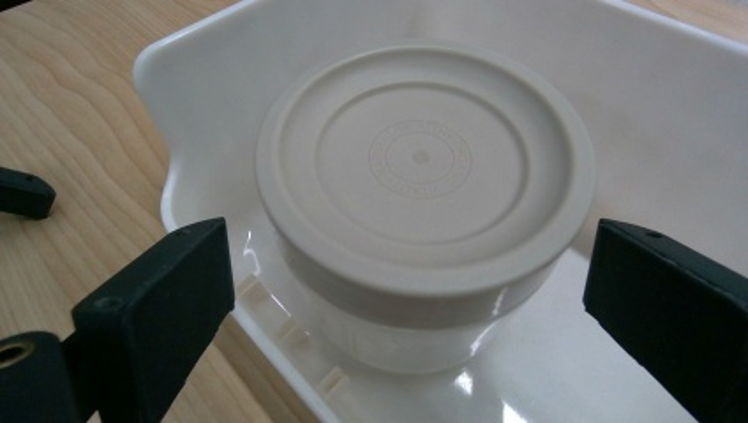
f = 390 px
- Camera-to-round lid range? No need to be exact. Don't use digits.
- Nine centimetres
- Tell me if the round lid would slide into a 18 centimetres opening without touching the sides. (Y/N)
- Y
